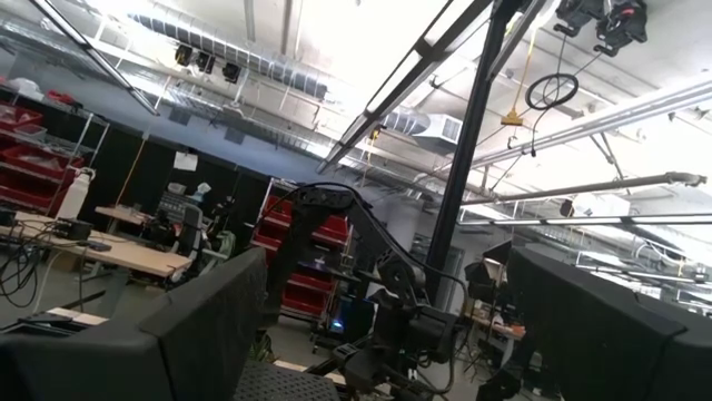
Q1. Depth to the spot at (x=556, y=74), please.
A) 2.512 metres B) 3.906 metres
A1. A) 2.512 metres

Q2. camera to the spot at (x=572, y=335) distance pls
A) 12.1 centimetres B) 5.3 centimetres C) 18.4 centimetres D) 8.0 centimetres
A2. D) 8.0 centimetres

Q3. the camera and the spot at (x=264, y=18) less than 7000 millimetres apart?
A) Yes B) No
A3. A) Yes

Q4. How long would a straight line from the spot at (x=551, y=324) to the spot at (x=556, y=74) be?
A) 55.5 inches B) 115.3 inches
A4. B) 115.3 inches

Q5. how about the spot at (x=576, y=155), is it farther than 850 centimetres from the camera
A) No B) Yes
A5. A) No

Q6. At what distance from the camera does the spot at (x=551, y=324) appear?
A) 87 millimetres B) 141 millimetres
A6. A) 87 millimetres

